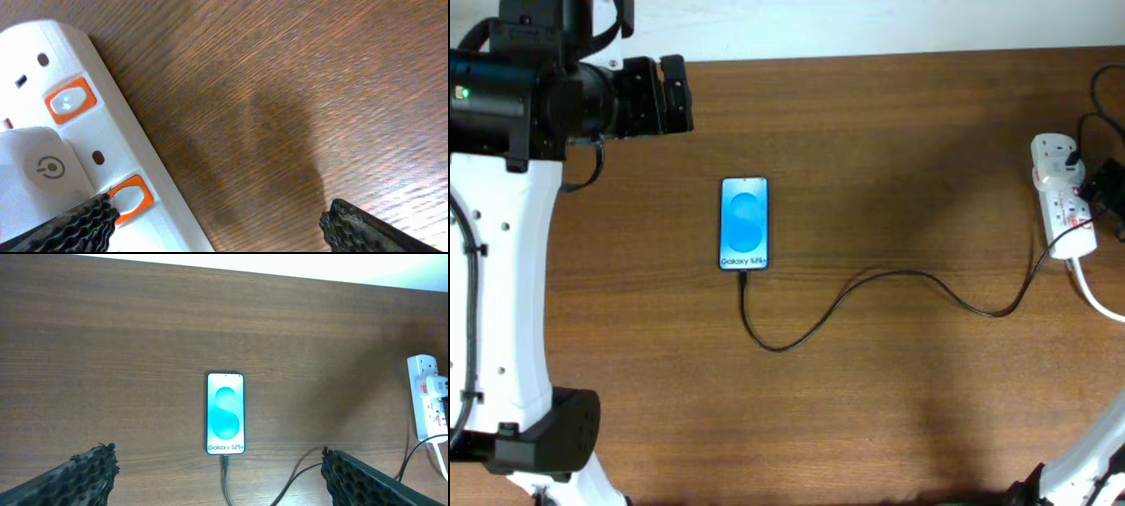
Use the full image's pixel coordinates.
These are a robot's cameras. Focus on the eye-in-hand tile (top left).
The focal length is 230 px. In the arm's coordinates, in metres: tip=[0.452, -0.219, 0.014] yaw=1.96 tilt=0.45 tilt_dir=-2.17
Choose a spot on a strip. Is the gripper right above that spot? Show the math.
Strip: at (151, 151)
Where the gripper would land: (232, 191)
Gap right in the image ≈ -0.040 m
Gap up in the image ≈ 0.020 m
Image right, in the arm's axes = (cos(yaw), sin(yaw)) = (cos(1.96), sin(1.96)) = (-0.379, 0.925)
Image up, in the arm's axes = (-sin(yaw), cos(yaw)) = (-0.925, -0.379)
Move = gap right × image right + gap up × image up = -0.040 × (-0.379, 0.925) + 0.020 × (-0.925, -0.379) = (-0.003, -0.045) m
Goal = tip + move = (0.452, -0.219) + (-0.003, -0.045) = (0.449, -0.264) m
Length of the move = √((-0.003)² + (-0.045)²) = 0.045 m
Lined up (within 0.02 m)? 0.045 ≥ 0.02, so no
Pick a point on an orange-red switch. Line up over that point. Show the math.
Orange-red switch: at (129, 196)
Where the gripper would land: (232, 191)
Gap right in the image ≈ -0.043 m
Gap up in the image ≈ 0.001 m
Image right, in the arm's axes = (cos(yaw), sin(yaw)) = (cos(1.96), sin(1.96)) = (-0.379, 0.925)
Image up, in the arm's axes = (-sin(yaw), cos(yaw)) = (-0.925, -0.379)
Move = gap right × image right + gap up × image up = -0.043 × (-0.379, 0.925) + 0.001 × (-0.925, -0.379) = (0.015, -0.040) m
Goal = tip + move = (0.452, -0.219) + (0.015, -0.040) = (0.467, -0.259) m
Length of the move = √(0.015² + (-0.040)²) = 0.043 m
Lined up before the move (within 0.02 m)? 0.043 ≥ 0.02, so no
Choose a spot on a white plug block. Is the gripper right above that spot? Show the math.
White plug block: at (42, 168)
Where the gripper would land: (232, 191)
Gap right in the image ≈ -0.059 m
Gap up in the image ≈ 0.020 m
Image right, in the arm's axes = (cos(yaw), sin(yaw)) = (cos(1.96), sin(1.96)) = (-0.379, 0.925)
Image up, in the arm's axes = (-sin(yaw), cos(yaw)) = (-0.925, -0.379)
Move = gap right × image right + gap up × image up = -0.059 × (-0.379, 0.925) + 0.020 × (-0.925, -0.379) = (0.004, -0.062) m
Goal = tip + move = (0.452, -0.219) + (0.004, -0.062) = (0.456, -0.281) m
Length of the move = √(0.004² + (-0.062)²) = 0.062 m
Lined up (within 0.02 m)? 0.062 ≥ 0.02, so no
